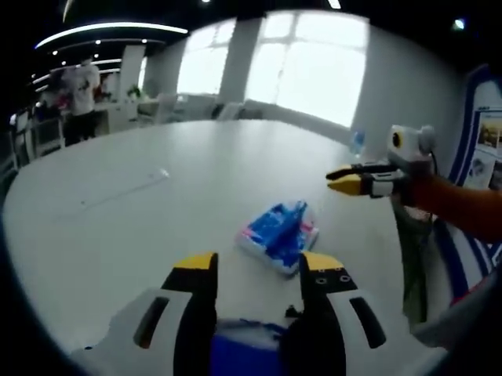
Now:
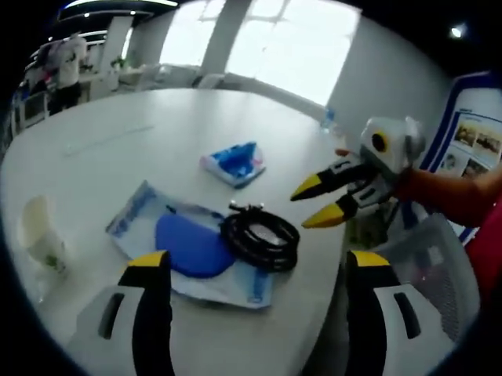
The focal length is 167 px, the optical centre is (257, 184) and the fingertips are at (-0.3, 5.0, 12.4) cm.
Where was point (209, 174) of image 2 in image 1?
[250, 257]
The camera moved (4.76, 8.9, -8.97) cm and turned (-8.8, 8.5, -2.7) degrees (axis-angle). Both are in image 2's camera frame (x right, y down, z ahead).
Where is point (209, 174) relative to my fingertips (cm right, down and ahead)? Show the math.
Same point in image 1: (250, 257)
Lens distortion: too large to triangulate
Estimated depth ≈ 32.2 cm
Right of the camera ≈ -9.5 cm
Down from the camera ≈ -1.9 cm
From the fingertips = (right, down, depth) - fingertips = (-9.5, -1.9, 32.2) - (-0.3, 5.0, 12.4) = (-9.2, -6.9, 19.8) cm
Between the fingers? no
